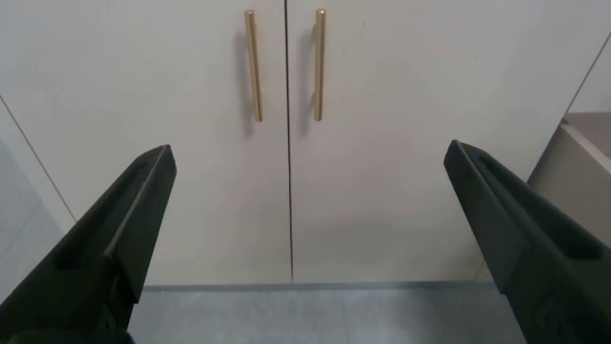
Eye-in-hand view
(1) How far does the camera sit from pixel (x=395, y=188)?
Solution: approximately 58.4cm
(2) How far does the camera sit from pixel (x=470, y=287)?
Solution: approximately 89.6cm
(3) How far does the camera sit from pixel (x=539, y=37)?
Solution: approximately 43.2cm
